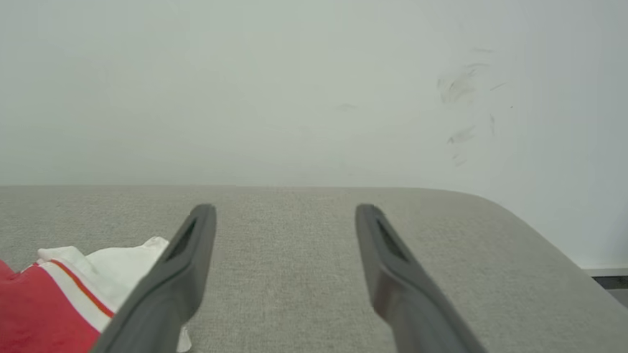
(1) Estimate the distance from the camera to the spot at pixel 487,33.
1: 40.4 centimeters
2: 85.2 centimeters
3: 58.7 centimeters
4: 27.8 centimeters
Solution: 3
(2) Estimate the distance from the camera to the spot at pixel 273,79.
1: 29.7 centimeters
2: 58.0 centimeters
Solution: 2
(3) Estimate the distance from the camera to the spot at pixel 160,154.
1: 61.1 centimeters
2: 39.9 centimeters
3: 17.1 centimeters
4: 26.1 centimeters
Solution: 1
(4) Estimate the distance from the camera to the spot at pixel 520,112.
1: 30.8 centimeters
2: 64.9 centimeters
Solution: 2
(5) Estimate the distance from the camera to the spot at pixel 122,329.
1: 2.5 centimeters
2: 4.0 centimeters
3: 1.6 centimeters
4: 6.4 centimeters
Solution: 4
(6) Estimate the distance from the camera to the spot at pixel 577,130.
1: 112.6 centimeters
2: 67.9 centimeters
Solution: 2
